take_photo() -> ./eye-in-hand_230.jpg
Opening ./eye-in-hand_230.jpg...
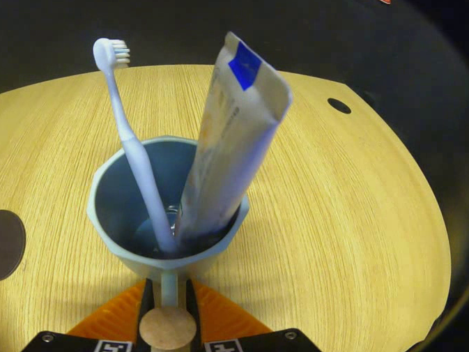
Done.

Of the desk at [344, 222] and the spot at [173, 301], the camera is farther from the desk at [344, 222].
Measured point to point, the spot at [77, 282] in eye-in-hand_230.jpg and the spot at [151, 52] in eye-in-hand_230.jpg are 17.6 in apart.
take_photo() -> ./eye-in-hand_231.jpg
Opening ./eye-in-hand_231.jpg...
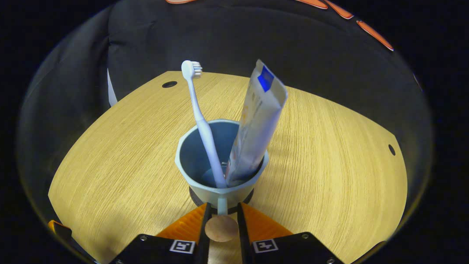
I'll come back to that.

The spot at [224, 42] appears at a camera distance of 16.2 in.
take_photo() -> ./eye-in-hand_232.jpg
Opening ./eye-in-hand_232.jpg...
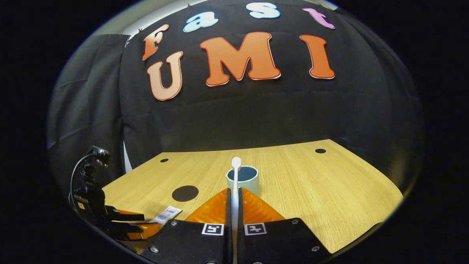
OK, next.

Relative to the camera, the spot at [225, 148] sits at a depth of 28.4 in.
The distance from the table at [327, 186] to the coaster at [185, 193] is 16.9 in.
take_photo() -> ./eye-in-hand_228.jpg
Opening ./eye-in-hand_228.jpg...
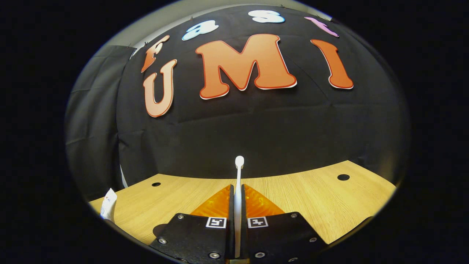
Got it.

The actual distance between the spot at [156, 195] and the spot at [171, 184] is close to 4.8 in.
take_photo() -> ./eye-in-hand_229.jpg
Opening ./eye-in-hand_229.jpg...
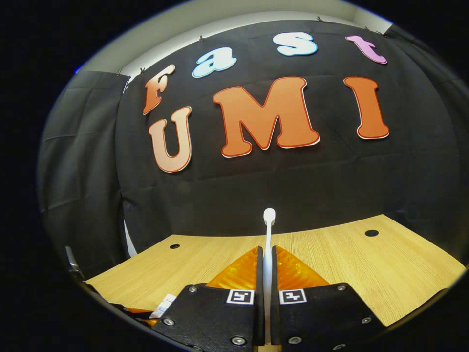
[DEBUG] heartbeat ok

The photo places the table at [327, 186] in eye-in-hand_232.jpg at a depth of 10.2 in.
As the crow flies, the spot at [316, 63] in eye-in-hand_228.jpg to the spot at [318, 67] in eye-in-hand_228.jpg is 0.9 in.
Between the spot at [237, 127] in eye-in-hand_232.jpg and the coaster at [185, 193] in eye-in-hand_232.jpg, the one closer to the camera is the coaster at [185, 193] in eye-in-hand_232.jpg.
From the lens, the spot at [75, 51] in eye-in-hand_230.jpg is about 11.9 in away.
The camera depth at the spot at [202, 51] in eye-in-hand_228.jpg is 14.2 in.
